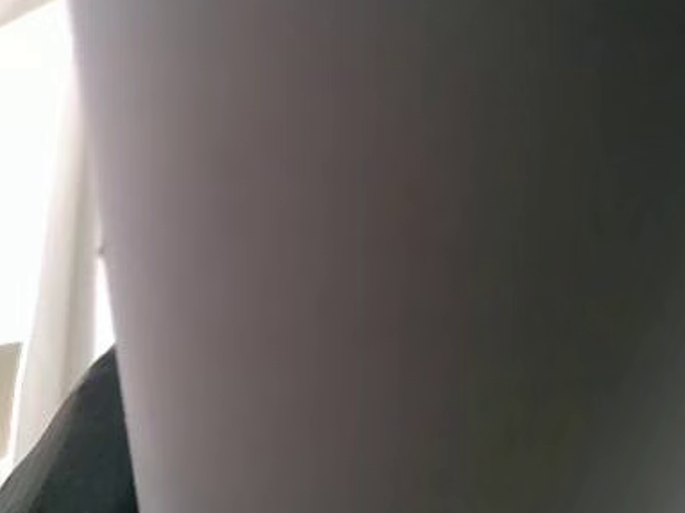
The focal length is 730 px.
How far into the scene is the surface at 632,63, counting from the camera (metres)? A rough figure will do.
0.04

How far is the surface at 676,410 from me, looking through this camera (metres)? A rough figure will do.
0.05

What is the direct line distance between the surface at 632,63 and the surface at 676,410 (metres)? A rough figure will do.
0.03

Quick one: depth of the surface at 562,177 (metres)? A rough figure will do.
0.04

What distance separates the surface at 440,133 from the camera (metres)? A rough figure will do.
0.04

